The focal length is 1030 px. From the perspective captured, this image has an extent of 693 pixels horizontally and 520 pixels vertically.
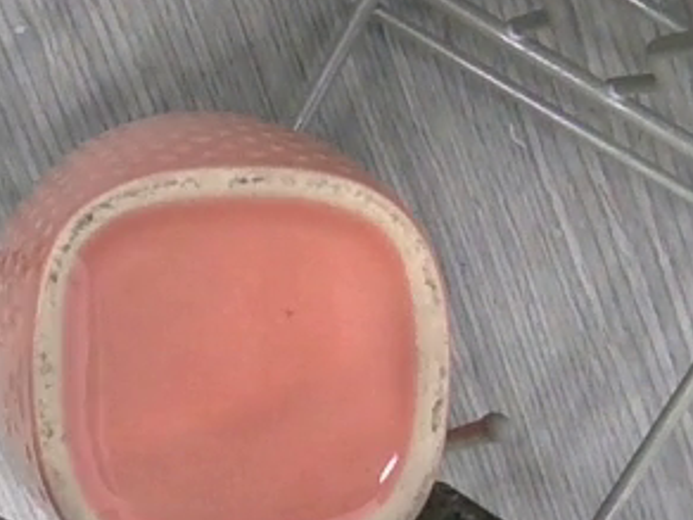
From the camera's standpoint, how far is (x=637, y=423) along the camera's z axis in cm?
29.0

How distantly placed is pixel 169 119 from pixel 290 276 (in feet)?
0.123

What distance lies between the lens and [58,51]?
25.3cm

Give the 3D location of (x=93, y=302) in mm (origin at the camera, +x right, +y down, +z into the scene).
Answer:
(-29, 5, 117)

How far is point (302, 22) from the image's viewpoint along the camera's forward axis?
262mm

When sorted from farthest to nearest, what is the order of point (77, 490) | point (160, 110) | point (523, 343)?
point (523, 343), point (160, 110), point (77, 490)

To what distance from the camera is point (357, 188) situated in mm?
123

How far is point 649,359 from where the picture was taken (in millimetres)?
288

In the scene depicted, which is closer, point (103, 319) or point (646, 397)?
point (103, 319)

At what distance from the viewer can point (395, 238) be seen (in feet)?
0.406

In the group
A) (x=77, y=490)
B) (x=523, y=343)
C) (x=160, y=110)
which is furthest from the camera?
(x=523, y=343)

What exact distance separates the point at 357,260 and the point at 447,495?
0.033m

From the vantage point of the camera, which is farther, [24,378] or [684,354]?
[684,354]

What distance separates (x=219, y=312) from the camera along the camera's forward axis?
0.120 meters

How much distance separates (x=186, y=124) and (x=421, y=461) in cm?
5.5

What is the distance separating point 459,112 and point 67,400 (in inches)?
6.90

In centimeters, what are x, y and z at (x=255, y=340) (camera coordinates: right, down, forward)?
(-1.1, 1.0, 12.1)

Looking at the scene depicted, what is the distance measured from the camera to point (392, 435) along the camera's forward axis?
124mm

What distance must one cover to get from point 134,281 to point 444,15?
16.9 cm

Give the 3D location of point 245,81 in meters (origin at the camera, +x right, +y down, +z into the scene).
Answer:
(-0.026, -0.044, 0.262)

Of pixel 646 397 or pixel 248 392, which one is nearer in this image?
pixel 248 392

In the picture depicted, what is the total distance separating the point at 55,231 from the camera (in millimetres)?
119

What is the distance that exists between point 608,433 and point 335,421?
0.183 metres
